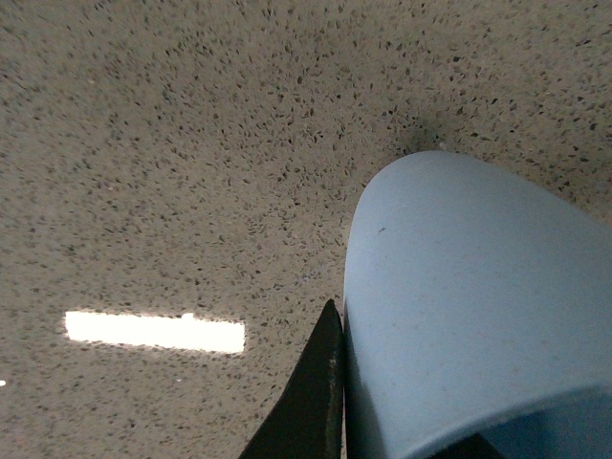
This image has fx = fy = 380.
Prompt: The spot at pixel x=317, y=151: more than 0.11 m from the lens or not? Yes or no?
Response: yes

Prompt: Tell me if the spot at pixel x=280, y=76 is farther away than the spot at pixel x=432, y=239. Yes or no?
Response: yes

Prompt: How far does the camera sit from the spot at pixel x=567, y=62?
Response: 0.164 m

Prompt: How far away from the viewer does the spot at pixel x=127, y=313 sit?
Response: 0.194 m

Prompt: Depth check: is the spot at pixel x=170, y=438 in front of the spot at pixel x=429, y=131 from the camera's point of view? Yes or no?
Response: no

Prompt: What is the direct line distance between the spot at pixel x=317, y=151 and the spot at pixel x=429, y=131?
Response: 0.051 m

